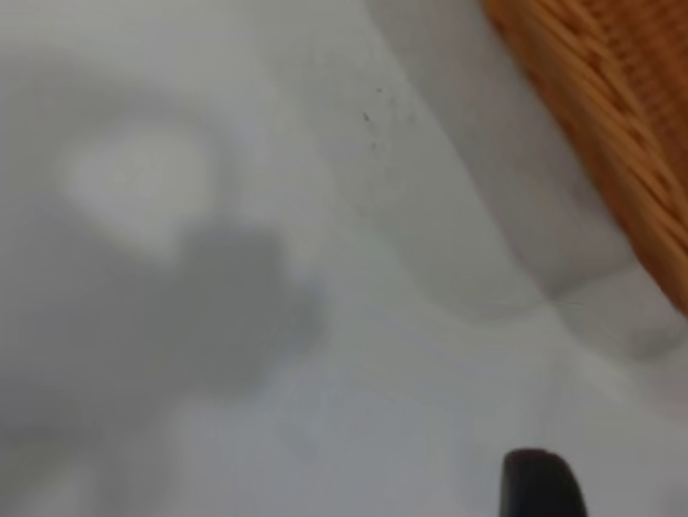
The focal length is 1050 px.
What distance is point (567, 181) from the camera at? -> Approx. 37.9 cm.
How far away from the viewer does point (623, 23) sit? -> Approx. 37.2 cm.
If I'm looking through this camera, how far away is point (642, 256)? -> Approx. 37.1 cm.
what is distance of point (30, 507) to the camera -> Approx. 33.3 cm.
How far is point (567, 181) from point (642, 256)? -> Approx. 3.8 cm.
